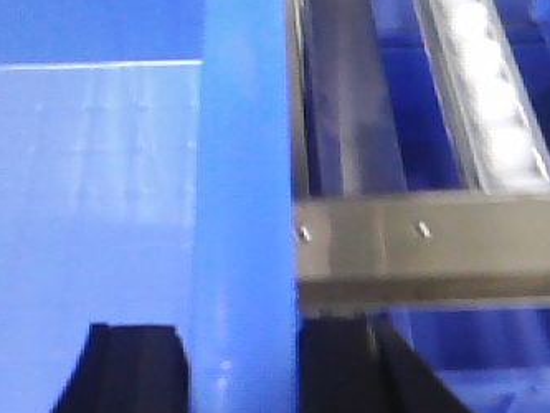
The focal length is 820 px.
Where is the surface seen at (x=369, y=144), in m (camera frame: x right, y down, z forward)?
(0.048, -0.032, 0.418)

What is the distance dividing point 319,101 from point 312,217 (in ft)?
0.29

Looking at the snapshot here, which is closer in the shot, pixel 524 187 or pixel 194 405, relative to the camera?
pixel 194 405

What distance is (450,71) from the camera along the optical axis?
18.02 inches

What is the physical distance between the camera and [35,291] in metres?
0.28

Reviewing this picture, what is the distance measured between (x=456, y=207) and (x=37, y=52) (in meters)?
0.20

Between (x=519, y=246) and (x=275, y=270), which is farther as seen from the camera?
(x=519, y=246)

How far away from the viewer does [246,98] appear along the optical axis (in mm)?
109

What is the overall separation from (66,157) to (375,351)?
0.767 ft

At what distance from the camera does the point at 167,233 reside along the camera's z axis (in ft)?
1.01

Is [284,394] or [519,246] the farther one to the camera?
[519,246]

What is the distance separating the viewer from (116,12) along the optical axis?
29.0cm

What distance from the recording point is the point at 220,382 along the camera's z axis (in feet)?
0.32

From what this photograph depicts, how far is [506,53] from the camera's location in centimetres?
45.9

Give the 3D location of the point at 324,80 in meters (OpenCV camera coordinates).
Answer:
(0.027, -0.070, 0.445)

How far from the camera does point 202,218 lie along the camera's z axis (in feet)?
0.37

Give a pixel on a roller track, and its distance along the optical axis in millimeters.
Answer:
[464, 14], 483 millimeters

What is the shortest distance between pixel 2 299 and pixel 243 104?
194 mm
